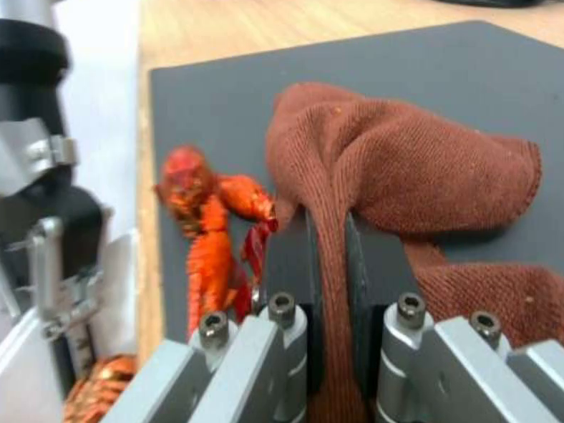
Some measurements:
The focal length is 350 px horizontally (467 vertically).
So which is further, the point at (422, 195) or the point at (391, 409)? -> the point at (422, 195)
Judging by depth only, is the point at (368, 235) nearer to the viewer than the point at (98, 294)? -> yes
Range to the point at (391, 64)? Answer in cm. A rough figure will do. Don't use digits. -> thirty-five centimetres
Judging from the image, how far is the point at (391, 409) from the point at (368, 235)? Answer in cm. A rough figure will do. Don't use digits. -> four centimetres
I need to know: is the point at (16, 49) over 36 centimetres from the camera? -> no
